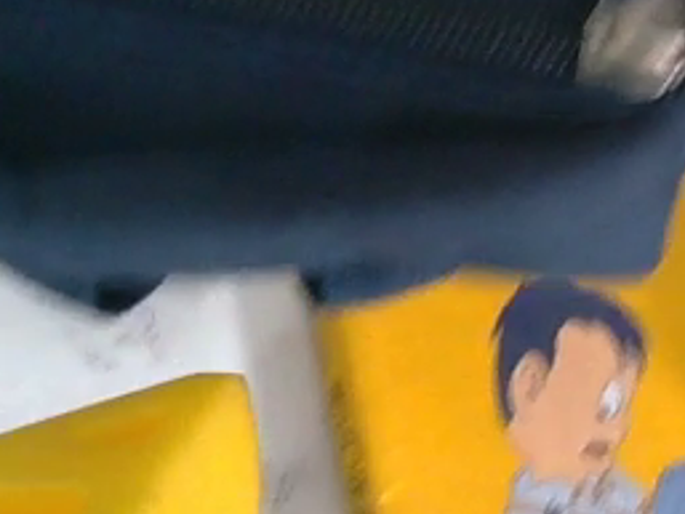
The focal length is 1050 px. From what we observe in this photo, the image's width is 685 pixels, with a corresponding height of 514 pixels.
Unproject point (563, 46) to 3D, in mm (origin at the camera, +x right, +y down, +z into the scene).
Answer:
(28, -26, 126)

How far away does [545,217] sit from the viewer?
138mm

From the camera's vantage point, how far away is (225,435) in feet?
0.298

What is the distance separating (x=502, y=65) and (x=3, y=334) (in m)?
0.147

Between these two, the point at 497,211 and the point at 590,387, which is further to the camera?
the point at 590,387

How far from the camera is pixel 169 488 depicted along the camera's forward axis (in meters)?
0.078

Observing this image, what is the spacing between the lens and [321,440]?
263 mm

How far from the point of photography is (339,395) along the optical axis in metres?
0.260

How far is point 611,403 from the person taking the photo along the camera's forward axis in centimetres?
28.2

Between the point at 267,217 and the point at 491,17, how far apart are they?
0.128ft

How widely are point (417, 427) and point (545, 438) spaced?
0.037 metres

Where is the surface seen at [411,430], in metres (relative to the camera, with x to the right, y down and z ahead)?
(0.017, 0.041, 0.259)

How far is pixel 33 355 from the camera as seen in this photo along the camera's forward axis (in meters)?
0.240

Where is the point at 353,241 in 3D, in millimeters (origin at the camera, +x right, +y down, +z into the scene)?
(2, -2, 141)

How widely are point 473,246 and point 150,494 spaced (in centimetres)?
7.8

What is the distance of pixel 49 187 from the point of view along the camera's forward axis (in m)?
0.145

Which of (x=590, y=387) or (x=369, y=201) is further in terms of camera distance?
(x=590, y=387)

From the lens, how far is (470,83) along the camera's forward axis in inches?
5.20

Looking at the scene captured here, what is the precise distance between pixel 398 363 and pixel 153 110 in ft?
0.432

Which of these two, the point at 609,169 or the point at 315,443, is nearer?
the point at 609,169

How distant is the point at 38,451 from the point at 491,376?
0.647 feet
